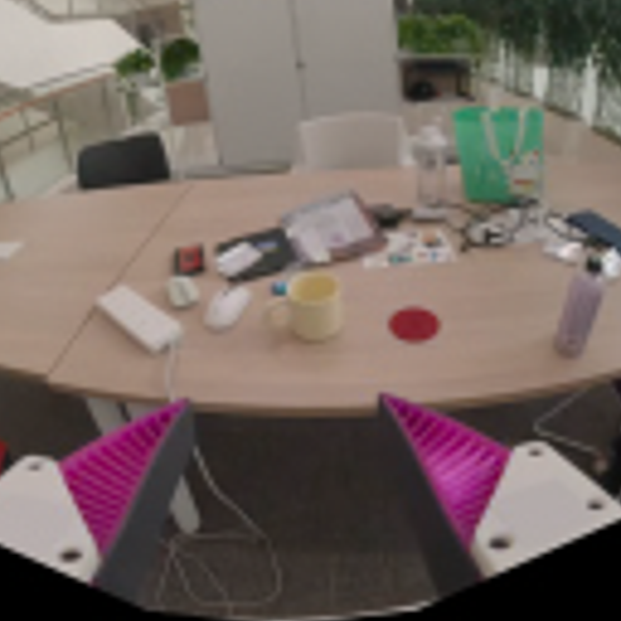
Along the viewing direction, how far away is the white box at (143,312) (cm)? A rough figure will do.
About 80 centimetres.

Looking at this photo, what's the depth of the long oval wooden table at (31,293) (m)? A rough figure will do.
About 0.93 metres.

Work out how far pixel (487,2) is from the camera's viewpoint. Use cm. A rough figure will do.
About 383 centimetres.

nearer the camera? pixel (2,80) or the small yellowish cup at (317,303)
The small yellowish cup at (317,303).

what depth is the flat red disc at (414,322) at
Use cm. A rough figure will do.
About 76 centimetres.

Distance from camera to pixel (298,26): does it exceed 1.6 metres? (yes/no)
Yes.

